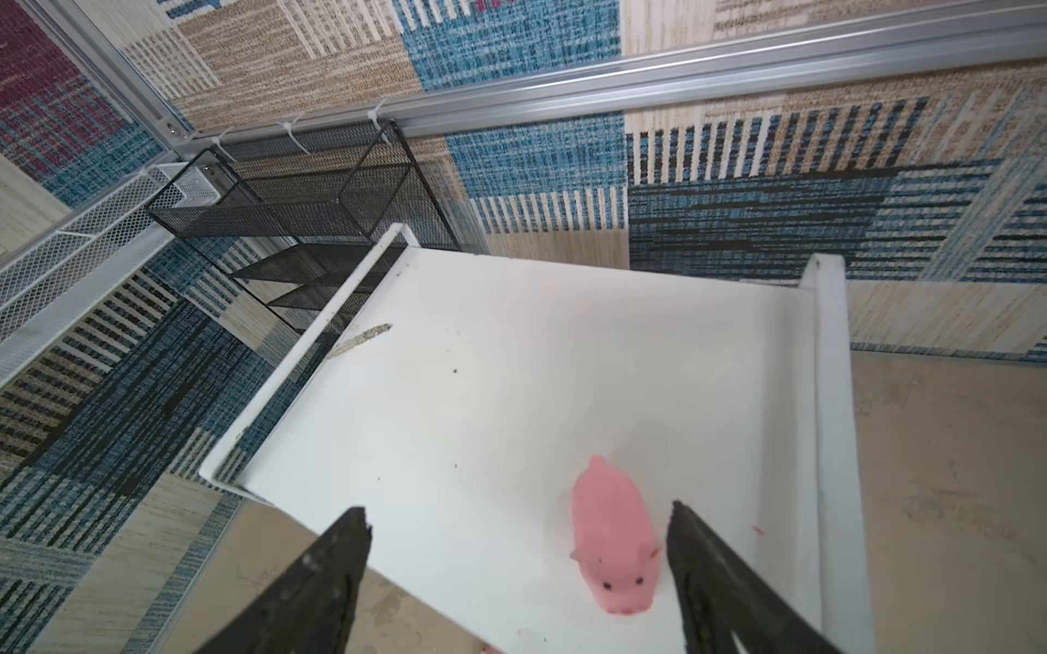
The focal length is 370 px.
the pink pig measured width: 3.0 cm
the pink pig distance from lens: 13.0 cm
